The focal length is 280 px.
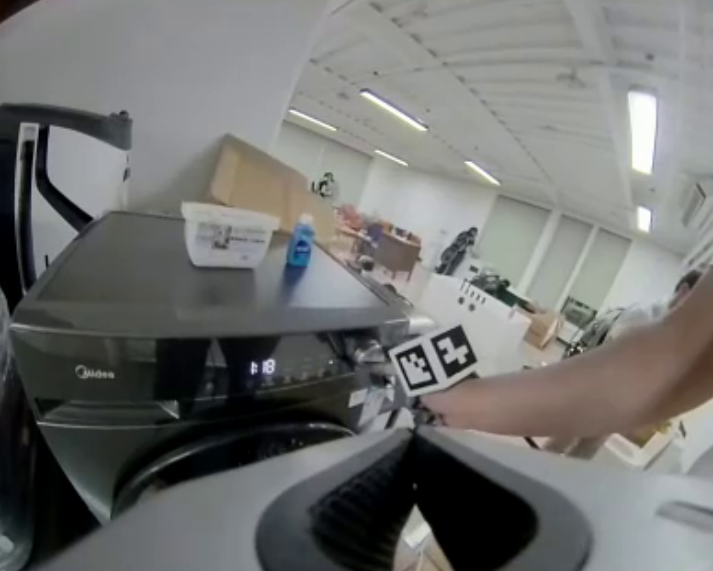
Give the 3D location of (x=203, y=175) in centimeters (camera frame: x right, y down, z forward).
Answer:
(-85.1, -59.9, 141.5)

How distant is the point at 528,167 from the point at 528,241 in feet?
4.58

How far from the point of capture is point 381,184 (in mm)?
5677

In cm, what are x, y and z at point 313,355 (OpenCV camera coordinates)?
(-6.5, 10.2, 40.2)

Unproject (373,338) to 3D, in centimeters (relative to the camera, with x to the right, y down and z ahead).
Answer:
(2.9, 9.2, 46.9)

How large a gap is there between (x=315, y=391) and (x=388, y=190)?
18.701 ft

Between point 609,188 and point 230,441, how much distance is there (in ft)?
15.84

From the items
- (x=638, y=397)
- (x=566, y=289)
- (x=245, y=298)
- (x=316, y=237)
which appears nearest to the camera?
(x=638, y=397)

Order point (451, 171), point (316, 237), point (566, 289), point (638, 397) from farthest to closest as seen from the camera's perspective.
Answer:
point (451, 171) > point (566, 289) > point (316, 237) > point (638, 397)

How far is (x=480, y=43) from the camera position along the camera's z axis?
174.6cm

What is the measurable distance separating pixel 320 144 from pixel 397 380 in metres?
6.50

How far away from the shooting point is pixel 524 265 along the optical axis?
460.7cm

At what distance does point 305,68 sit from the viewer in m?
3.69

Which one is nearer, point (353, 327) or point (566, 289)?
point (353, 327)

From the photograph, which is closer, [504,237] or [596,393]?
[596,393]

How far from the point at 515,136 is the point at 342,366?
413.2 cm

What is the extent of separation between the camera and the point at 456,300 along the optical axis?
3522mm

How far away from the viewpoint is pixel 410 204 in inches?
215.68

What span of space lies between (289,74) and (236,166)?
94.5 centimetres

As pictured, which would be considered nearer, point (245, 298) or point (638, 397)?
point (638, 397)

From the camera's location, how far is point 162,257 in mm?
448

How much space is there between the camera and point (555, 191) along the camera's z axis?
4.11 m

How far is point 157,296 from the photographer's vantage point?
1.116 ft
